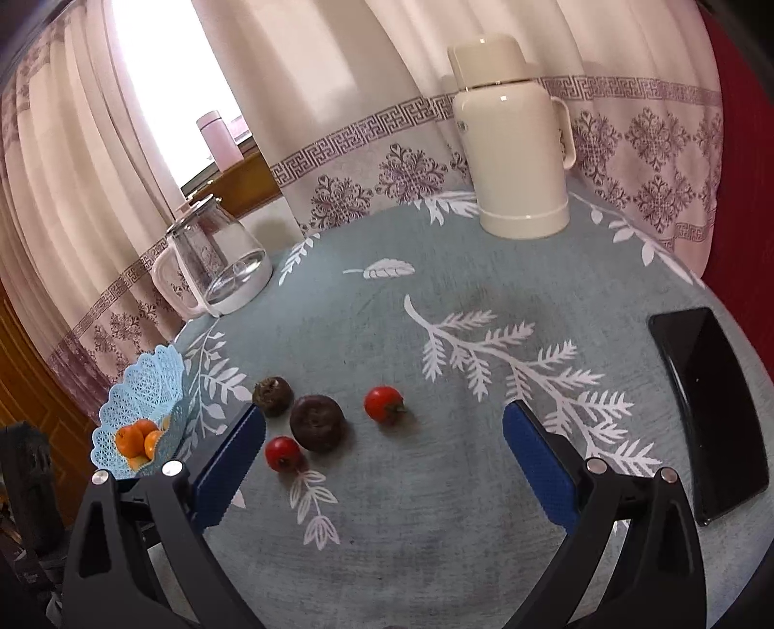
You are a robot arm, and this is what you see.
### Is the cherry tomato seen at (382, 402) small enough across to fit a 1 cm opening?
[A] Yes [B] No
B

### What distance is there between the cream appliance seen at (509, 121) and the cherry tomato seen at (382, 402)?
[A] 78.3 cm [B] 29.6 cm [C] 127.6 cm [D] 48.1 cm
B

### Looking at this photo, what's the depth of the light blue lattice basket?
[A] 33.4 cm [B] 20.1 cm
A

